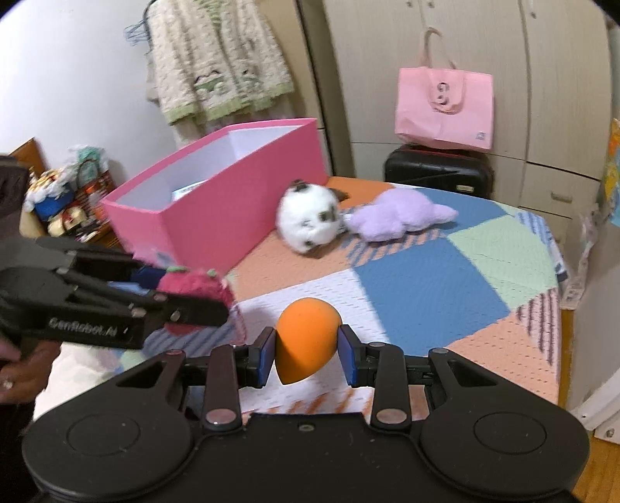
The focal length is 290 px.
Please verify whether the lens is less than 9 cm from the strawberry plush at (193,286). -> nope
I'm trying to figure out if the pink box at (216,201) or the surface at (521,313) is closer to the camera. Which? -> The surface at (521,313) is closer.
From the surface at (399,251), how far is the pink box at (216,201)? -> 20.1 cm
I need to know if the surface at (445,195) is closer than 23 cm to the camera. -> nope
